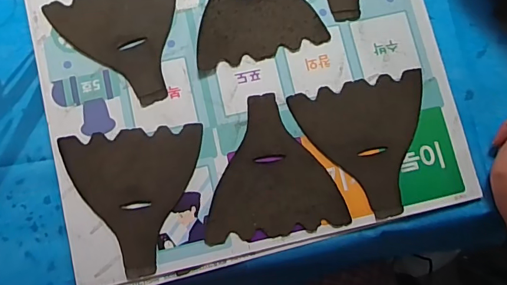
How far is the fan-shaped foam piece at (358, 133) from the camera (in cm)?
41.3
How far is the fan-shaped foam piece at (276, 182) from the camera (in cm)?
40.4
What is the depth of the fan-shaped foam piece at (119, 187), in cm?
39.8
